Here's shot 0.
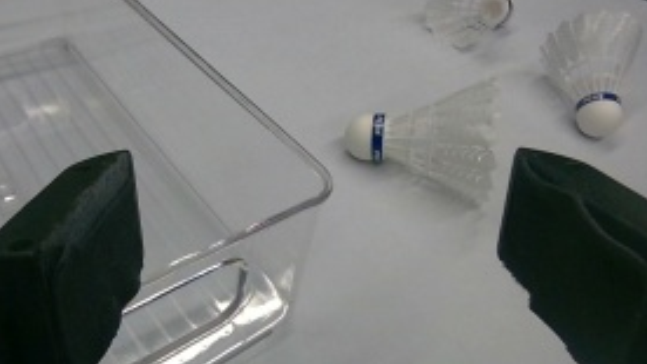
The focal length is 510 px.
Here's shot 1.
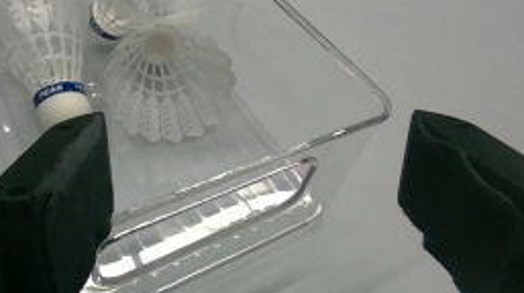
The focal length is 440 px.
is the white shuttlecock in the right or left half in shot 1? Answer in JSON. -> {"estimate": "left"}
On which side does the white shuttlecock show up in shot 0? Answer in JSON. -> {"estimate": "right"}
